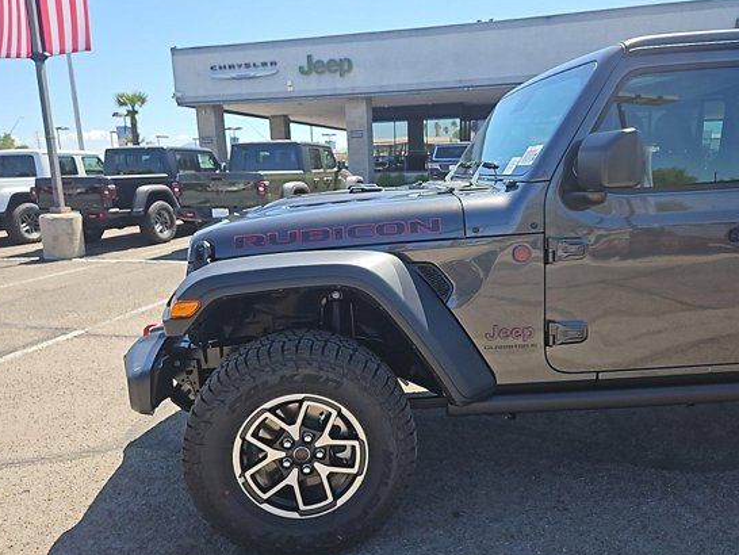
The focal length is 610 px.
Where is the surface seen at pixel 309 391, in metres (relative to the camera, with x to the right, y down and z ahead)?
(-0.23, 0.44, 2.35)

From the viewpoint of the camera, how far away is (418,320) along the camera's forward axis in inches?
92.3

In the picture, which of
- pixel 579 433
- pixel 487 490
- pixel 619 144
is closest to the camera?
pixel 619 144

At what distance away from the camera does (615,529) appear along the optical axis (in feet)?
8.16

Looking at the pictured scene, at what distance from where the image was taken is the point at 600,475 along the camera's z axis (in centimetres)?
291

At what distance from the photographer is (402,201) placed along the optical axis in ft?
8.72

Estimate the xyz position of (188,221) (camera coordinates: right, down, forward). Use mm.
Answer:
(-3297, -1024, 11233)

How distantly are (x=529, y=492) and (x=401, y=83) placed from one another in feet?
70.3

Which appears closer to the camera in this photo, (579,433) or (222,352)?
(222,352)

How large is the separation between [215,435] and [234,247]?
776 millimetres

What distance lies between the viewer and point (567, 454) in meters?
3.15

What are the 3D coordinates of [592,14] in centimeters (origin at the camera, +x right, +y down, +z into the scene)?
(732, -865, 1981)

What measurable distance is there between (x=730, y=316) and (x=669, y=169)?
0.66 meters

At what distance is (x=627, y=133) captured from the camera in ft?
7.18

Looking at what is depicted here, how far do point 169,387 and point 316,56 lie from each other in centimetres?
2238

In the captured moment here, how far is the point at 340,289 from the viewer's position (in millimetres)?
2394

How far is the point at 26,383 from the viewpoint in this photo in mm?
4615

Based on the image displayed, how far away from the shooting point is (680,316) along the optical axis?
2.45 meters

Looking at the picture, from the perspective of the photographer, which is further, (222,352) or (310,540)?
(222,352)

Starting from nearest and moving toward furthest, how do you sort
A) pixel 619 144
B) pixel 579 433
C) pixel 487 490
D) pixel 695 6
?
pixel 619 144
pixel 487 490
pixel 579 433
pixel 695 6

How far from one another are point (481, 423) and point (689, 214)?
177cm

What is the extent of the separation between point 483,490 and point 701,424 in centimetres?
148

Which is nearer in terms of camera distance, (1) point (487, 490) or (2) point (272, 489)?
(2) point (272, 489)
